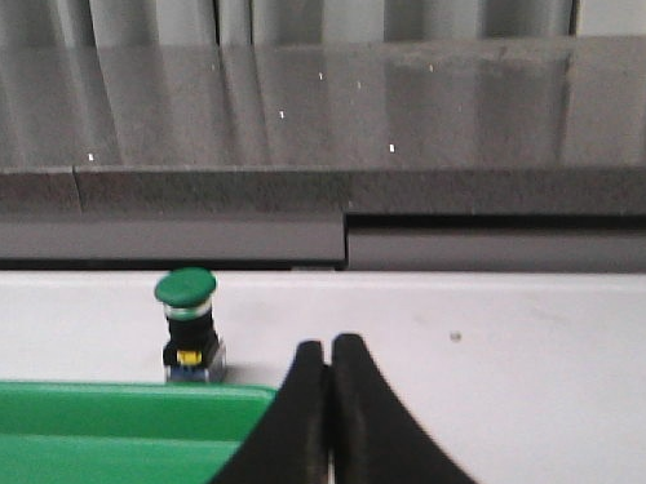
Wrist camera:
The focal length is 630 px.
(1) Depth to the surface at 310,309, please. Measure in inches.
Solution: 20 inches
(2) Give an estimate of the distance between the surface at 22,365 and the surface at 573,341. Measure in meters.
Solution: 0.39 meters
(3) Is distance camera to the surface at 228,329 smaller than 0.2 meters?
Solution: No
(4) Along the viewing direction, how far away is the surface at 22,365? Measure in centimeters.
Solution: 46 centimeters
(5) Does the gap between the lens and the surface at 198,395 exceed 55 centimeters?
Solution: No
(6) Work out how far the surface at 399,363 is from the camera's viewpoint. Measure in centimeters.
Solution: 44 centimeters
